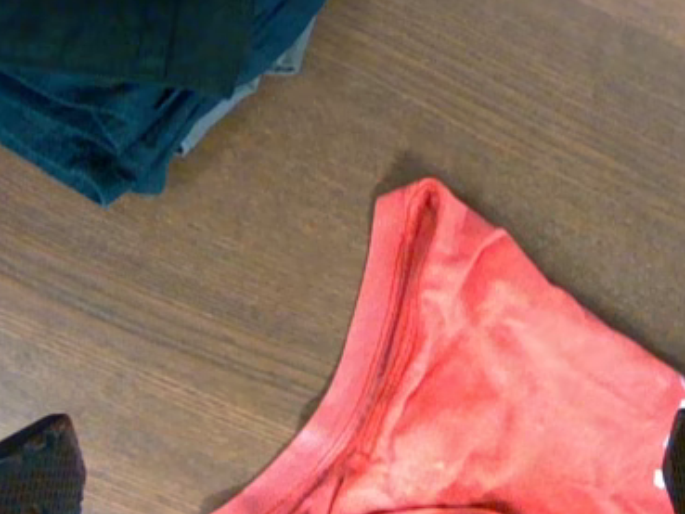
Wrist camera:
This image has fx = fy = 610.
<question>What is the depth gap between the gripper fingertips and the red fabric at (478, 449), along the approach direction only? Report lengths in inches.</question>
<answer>Approximately 6.0 inches.</answer>
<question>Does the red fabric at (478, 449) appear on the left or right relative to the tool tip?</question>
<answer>I'm going with right.</answer>
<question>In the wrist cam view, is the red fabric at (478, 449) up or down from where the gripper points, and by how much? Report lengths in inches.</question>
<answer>It's 6.2 inches down.</answer>
